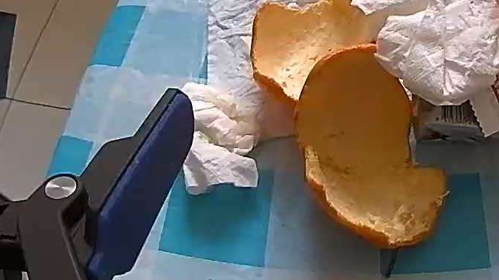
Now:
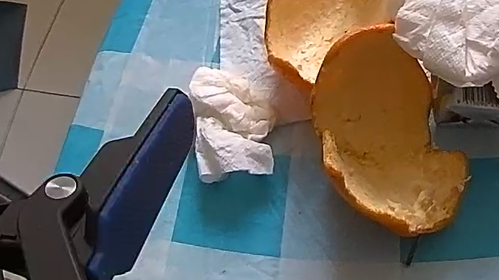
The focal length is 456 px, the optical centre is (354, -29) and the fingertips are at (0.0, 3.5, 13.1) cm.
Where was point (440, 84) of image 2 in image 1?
[420, 102]
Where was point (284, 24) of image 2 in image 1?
[270, 42]
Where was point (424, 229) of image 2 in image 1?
[404, 242]
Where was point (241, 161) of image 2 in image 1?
[226, 173]
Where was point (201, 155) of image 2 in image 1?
[188, 167]
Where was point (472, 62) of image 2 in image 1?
[450, 81]
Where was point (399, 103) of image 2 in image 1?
[380, 120]
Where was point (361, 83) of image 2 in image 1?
[343, 100]
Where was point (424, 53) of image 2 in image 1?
[403, 72]
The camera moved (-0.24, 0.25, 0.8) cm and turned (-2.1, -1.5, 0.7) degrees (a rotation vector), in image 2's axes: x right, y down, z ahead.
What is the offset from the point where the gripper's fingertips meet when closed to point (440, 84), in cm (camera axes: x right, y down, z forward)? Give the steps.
Same point in image 1: (420, 102)
Lens distortion: small
Without the rotation = (420, 102) rotated by (2.1, 1.5, -0.7) degrees = (433, 84)
Shift in x = 433 - 440 = -7 px, too small to triangulate
Depth by eye ≈ 21.7 cm
Right of the camera ≈ 4.2 cm
Down from the camera ≈ 5.6 cm
From the fingertips = (right, down, depth) - fingertips = (4.2, 5.6, 21.7) - (0.0, 3.5, 13.1) = (4.2, 2.1, 8.6) cm
Is that point where the fingertips would close? no
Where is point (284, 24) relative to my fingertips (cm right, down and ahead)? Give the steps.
Same point in image 1: (270, 42)
Lens distortion: small
Without the rotation = (270, 42) rotated by (2.1, 1.5, -0.7) degrees = (283, 26)
Shift in y = 26 - 24 = 2 px, too small to triangulate
Depth by eye ≈ 26.2 cm
Right of the camera = (x - centre x) × depth / focal length = (284 - 354) × 26.2 / 456 = -4.0 cm
Down from the camera = (y - centre y) × depth / focal length = (24 - (-29)) × 26.2 / 456 = 3.0 cm
From the fingertips = (right, down, depth) - fingertips = (-4.0, 3.0, 26.2) - (0.0, 3.5, 13.1) = (-4.0, -0.5, 13.1) cm
Is that point where the fingertips would close? no
